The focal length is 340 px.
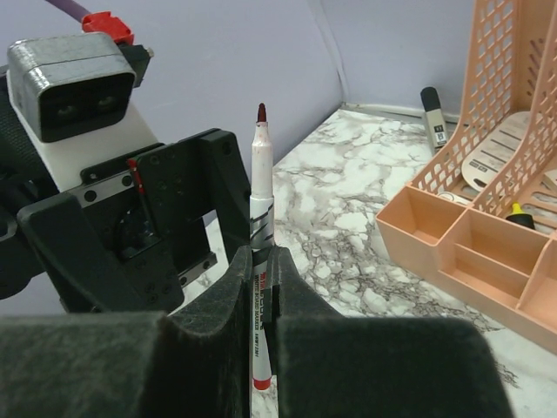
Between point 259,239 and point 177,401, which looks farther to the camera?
point 259,239

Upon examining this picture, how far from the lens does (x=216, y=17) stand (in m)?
0.606

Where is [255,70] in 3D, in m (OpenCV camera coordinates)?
(-0.049, -0.279, 0.683)

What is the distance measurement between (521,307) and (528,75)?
1.121ft

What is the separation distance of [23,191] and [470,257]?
0.412 meters

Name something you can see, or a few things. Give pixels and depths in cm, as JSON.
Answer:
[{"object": "red-tipped pen", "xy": [260, 188], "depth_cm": 13.5}]

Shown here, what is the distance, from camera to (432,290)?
417 mm

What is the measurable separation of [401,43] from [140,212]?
0.595 meters

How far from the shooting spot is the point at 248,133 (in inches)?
28.58

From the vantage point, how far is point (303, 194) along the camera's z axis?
2.113 feet

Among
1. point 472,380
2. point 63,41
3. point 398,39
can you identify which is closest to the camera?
point 472,380

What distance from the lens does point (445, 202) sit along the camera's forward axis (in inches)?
15.52

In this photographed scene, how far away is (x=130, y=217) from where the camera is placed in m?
0.185

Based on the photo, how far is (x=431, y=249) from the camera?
0.365 m

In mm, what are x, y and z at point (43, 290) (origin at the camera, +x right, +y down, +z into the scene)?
(-421, 142, 604)

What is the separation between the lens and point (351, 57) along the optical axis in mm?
730

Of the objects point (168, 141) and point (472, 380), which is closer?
point (472, 380)

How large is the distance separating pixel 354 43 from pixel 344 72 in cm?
9.0
